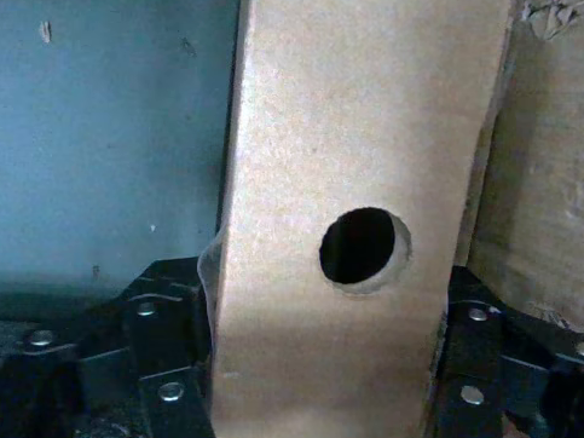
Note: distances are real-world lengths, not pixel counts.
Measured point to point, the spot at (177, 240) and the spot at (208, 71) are 7.8 cm apart.
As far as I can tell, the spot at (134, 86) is 22.1 cm from the camera.
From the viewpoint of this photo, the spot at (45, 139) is 22.0 cm away.
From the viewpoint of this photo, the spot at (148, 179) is 23.6 cm away.
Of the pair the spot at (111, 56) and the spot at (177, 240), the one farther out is the spot at (177, 240).
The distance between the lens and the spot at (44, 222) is 23.1 cm.
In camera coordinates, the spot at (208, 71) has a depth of 22.7 cm.
